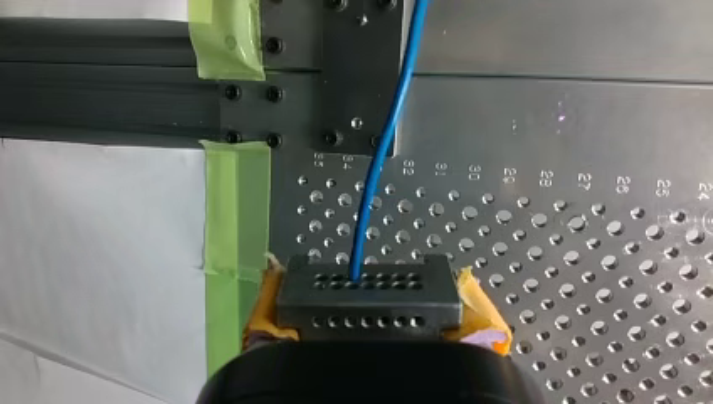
Tell me how far into the scene the spot at (565, 19) sits, measured from the camera. (Unit: inches)
Answer: Roughly 10.8 inches.
how far the spot at (281, 54) from the spot at (226, 241)
(Unit: inches)
Answer: It's about 5.3 inches.
Does the spot at (459, 71) or the spot at (226, 241) sit farther from the camera?
Answer: The spot at (226, 241) is deeper.
Which has more distance from the camera: the spot at (76, 281) or the spot at (281, 54)?
Answer: My answer is the spot at (76, 281).
Camera-to-spot at (263, 167) range? (Unit: inches)
Answer: 13.5 inches.
distance camera the spot at (234, 27)
(Unit: inches)
Answer: Roughly 12.8 inches from the viewpoint.
Distance, the spot at (263, 167) to the spot at (76, 281)? (Unit: inches)
Answer: About 8.0 inches apart.
Using depth, how far is the spot at (459, 71) from the spot at (234, 27)? (Unit: inches)
Answer: My estimate is 5.8 inches.
